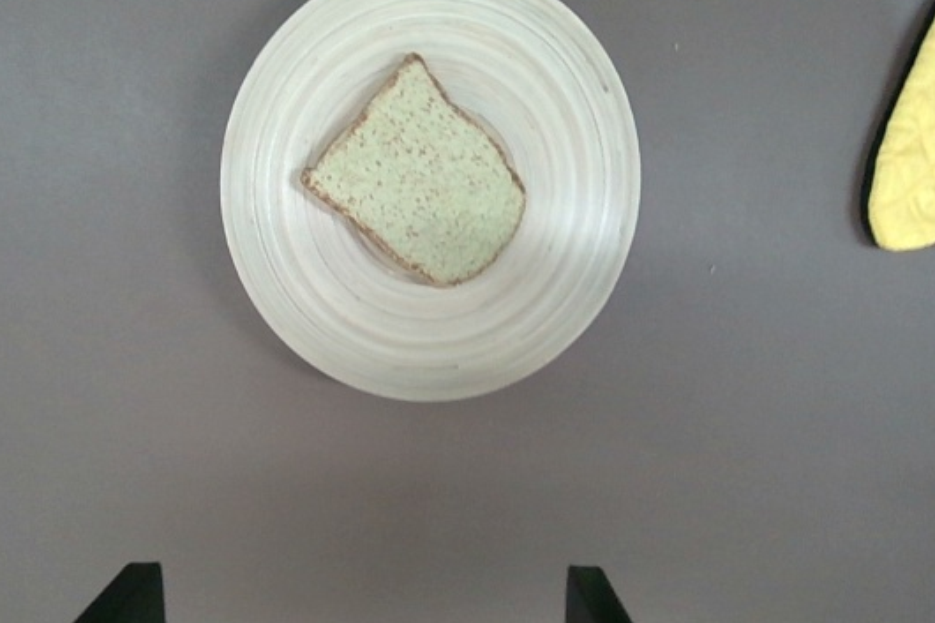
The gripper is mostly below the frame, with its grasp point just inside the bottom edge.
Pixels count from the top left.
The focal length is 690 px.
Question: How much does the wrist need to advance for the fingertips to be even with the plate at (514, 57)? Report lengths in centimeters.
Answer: 33.8 cm

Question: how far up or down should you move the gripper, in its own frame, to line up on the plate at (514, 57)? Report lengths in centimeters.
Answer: 23.8 cm up

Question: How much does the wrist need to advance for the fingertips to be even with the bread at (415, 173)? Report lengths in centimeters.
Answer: 33.1 cm

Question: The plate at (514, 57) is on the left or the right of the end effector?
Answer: right

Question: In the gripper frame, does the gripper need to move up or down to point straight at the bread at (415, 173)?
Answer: up

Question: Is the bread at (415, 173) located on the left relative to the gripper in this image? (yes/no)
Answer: no

